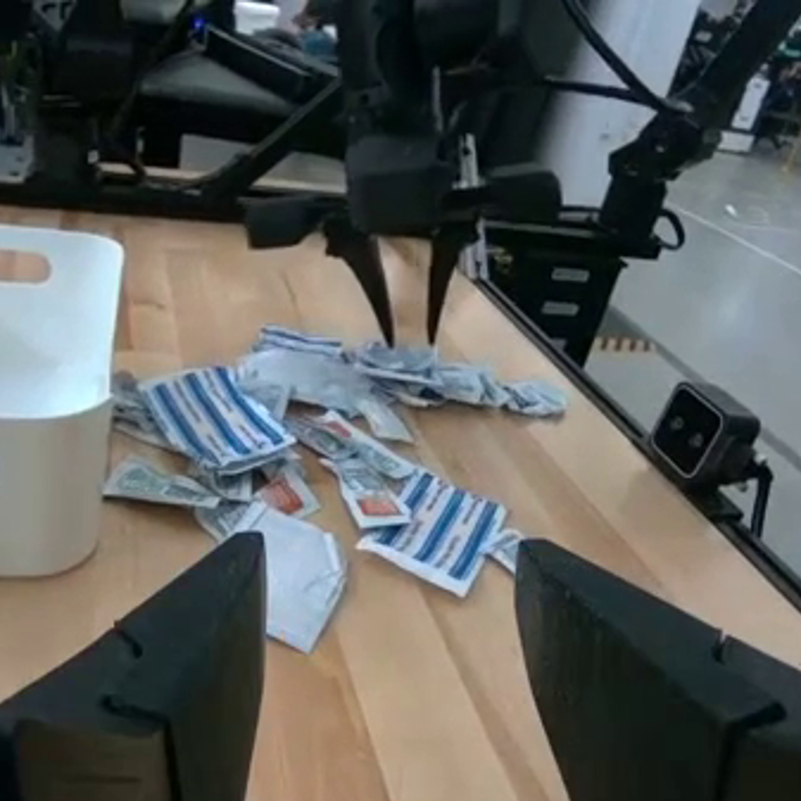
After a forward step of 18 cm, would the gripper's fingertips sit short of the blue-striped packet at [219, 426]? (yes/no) Yes.
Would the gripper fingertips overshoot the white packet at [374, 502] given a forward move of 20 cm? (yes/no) No.
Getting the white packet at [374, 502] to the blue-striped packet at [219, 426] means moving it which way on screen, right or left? left
